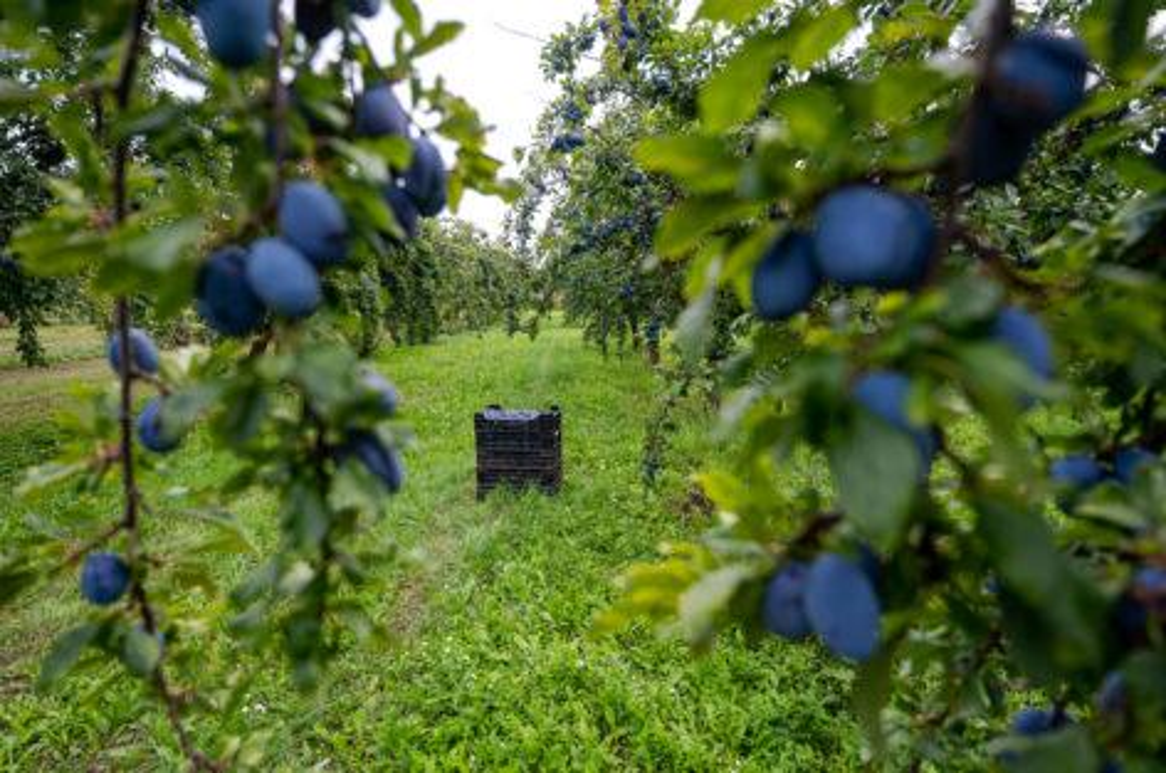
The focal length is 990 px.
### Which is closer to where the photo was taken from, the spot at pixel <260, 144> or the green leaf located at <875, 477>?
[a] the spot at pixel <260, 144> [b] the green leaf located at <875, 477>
b

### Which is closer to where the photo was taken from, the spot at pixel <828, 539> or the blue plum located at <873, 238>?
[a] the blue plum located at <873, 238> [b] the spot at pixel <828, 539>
a

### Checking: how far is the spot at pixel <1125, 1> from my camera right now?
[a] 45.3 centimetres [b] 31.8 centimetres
a

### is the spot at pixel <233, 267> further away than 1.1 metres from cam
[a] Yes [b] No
b

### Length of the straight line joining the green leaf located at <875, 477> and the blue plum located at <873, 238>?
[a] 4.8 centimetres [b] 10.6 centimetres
b

